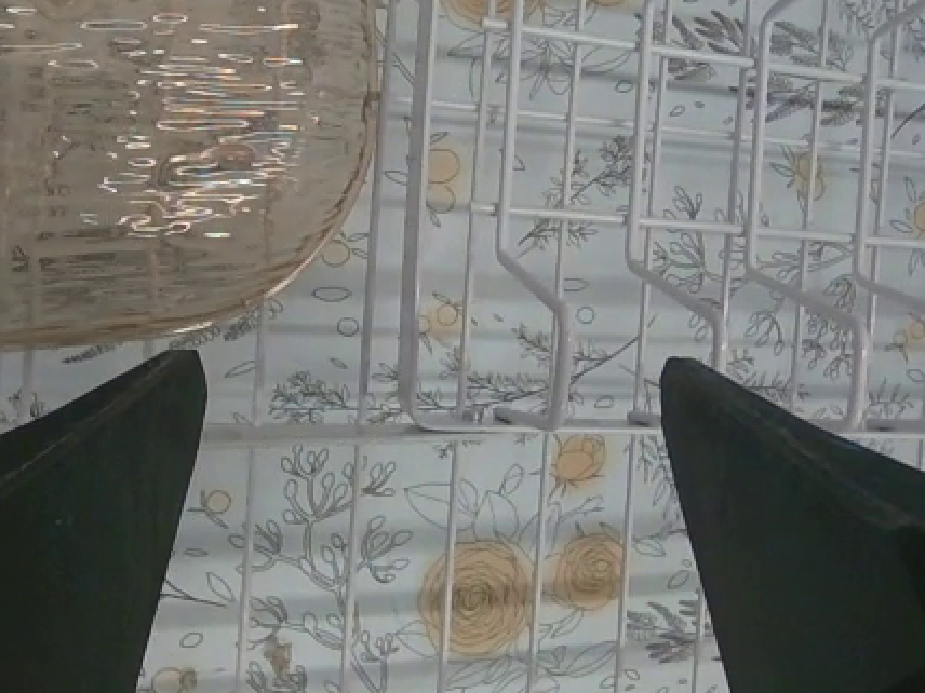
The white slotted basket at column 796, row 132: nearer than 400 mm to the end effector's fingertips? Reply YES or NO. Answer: YES
